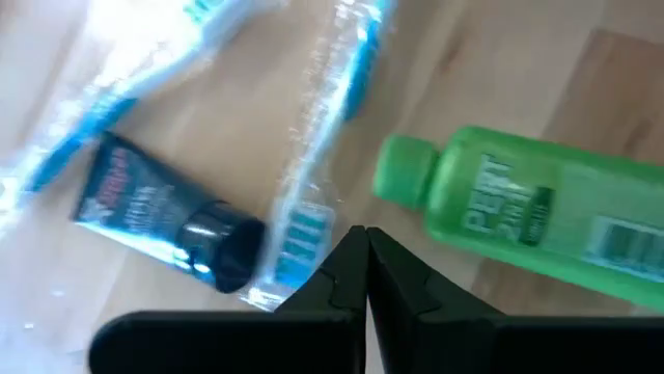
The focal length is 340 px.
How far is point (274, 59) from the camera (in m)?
0.144
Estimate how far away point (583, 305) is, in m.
0.107
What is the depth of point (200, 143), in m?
0.148
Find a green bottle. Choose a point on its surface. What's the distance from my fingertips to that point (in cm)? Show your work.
Where the fingertips would meet: pixel (365, 248), depth ≈ 11.0 cm
Green bottle: pixel (552, 207), depth ≈ 9.2 cm
Forward = object depth − fingertip depth = 9.2 − 11.0 = -1.8 cm
Right of the fingertips ≈ 5.0 cm
Down from the fingertips ≈ -1.4 cm
Total distance = √(forward² + right² + down²) = √((-1.8)² + 5.0² + (-1.4)²) = 5.5 cm
